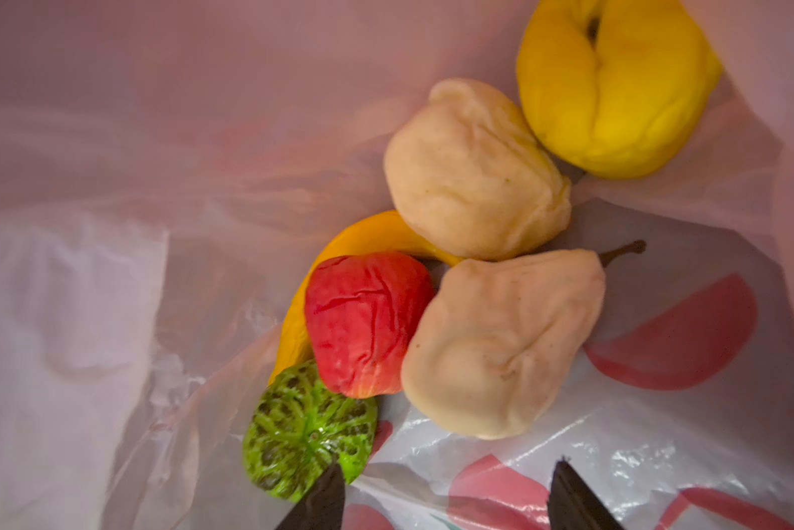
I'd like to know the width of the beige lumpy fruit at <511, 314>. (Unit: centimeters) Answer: Probably around 5.7cm.
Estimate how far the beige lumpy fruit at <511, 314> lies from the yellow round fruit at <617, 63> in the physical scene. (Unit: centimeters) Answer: 8.8cm
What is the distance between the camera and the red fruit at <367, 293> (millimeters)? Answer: It's roughly 154mm from the lens.
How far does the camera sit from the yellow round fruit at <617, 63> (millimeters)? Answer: 116mm.
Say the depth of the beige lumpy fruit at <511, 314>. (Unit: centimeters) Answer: About 12.5cm from the camera.
